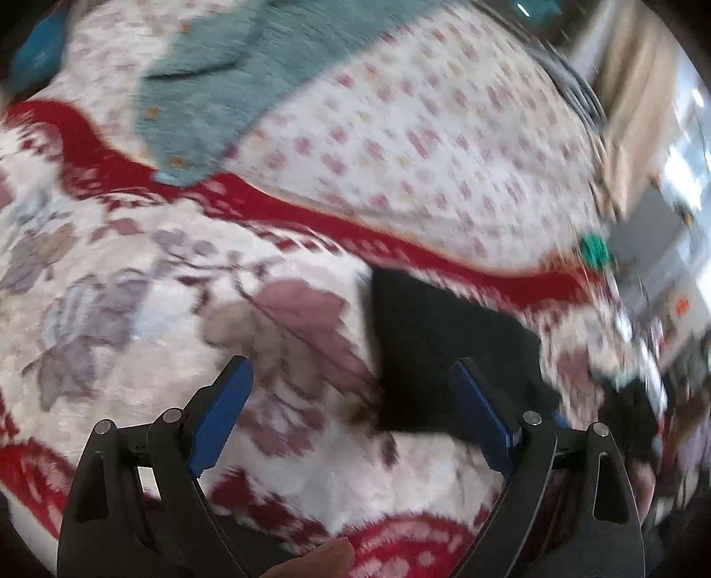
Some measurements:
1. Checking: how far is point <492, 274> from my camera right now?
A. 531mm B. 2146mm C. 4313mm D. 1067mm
A
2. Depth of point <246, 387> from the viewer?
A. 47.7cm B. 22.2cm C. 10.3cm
C
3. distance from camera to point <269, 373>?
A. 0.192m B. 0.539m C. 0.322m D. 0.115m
A
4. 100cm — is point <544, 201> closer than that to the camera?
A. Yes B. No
A
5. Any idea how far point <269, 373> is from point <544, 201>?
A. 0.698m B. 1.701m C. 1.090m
A
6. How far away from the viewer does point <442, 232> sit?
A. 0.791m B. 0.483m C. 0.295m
B
